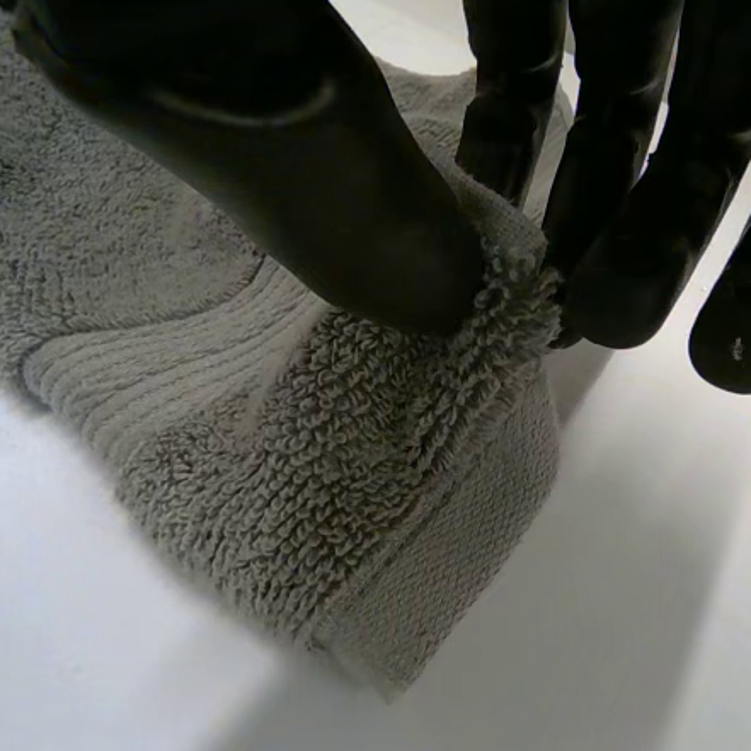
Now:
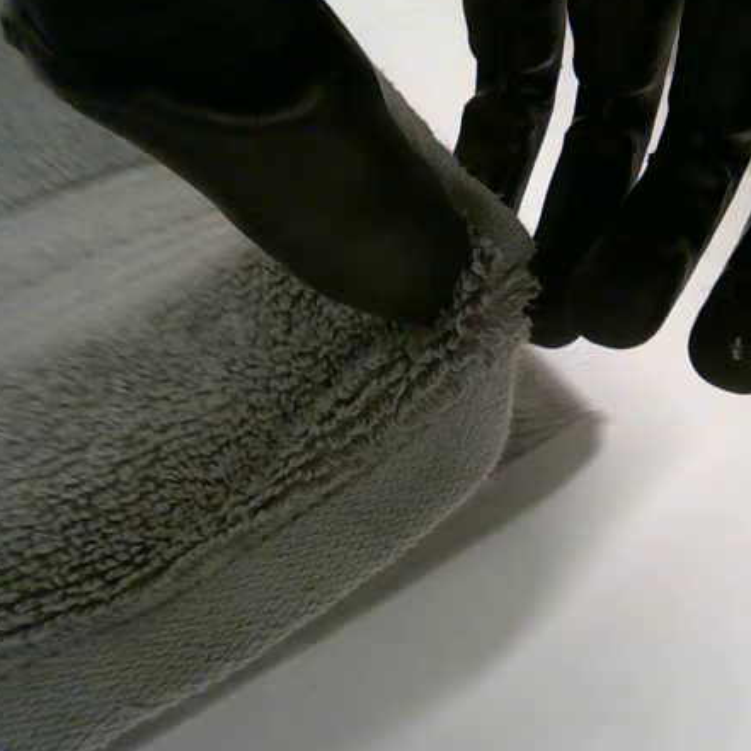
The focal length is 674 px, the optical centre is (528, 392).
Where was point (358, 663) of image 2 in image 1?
[574, 498]
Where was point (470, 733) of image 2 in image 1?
[692, 526]
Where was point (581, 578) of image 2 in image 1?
[708, 399]
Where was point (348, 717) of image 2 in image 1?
[591, 538]
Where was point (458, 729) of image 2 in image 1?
[682, 526]
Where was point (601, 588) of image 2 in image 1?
[729, 402]
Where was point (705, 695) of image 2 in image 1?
out of view
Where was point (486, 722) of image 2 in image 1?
[700, 516]
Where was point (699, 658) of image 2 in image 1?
out of view
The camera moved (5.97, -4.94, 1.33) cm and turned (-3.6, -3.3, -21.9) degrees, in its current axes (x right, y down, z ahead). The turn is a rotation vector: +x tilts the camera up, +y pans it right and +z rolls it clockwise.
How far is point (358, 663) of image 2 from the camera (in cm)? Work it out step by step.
Match in image 1: (574, 498)
Lens distortion: small
Corrected for the turn = (574, 498) rotated by (3.6, 3.3, 21.9) degrees = (577, 473)
Disparity in x = 577 - 358 = 219 px
Pixels from centre = 577 - 528 = 49 px
Depth = (focal length * move right - pixels from centre * move ahead) / disparity = (674 * 5.97 - 49 * 1.33) / 219 = (4023.78 - 65.17) / 219 = 3958.61 / 219 = 18.1 cm
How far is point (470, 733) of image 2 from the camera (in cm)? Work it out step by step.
Match in image 1: (692, 526)
Lens distortion: small
Corrected for the turn = (692, 526) rotated by (3.6, 3.3, 21.9) degrees = (676, 544)
Disparity in x = 676 - 470 = 206 px
Pixels from centre = 676 - 528 = 148 px
Depth = (focal length * move right - pixels from centre * move ahead) / disparity = (674 * 5.97 - 148 * 1.33) / 206 = (4023.78 - 196.84) / 206 = 3826.94 / 206 = 18.6 cm
